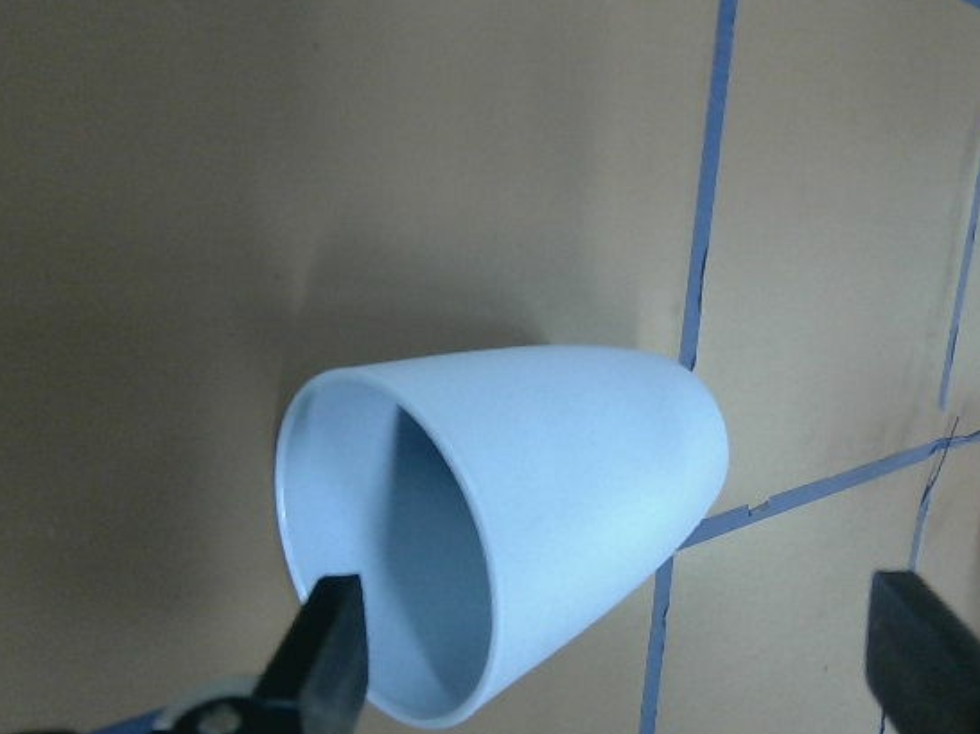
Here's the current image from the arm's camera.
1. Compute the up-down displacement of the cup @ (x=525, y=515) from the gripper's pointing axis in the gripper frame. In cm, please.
up 1.1
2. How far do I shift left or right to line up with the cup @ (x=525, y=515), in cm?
left 1.8
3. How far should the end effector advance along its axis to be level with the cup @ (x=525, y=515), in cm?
0.8
